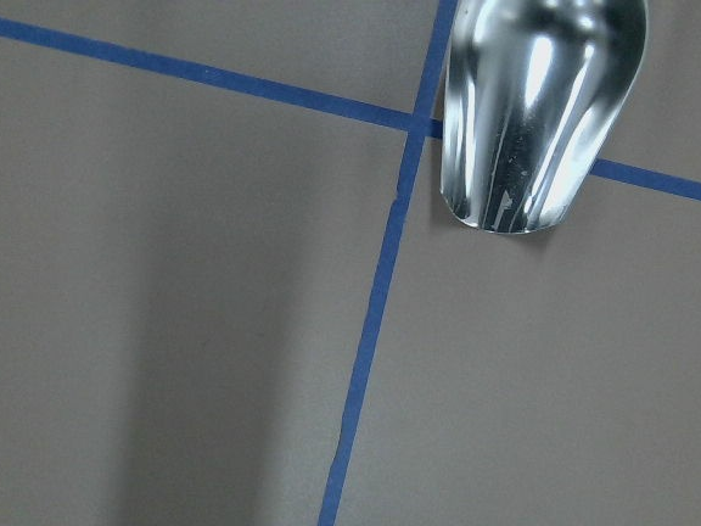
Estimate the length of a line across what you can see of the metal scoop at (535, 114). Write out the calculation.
Real size ≈ 8.9 cm
Edge pixels: (446, 110), (615, 119)
Size in pixels = √((615 − 446)² + (119 − 110)²) = 169 px
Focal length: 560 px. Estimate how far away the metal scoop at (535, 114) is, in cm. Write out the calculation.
Distance = focal length × real size / size in pixels = 560 × 8.9 / 169 = 29.5 cm
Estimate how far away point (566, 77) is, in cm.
29.3
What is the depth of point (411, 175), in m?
0.321
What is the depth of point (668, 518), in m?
0.342
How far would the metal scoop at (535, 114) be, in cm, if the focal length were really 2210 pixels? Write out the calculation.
Distance = focal length × real size / size in pixels = 2210 × 8.9 / 169 = 116.4 cm
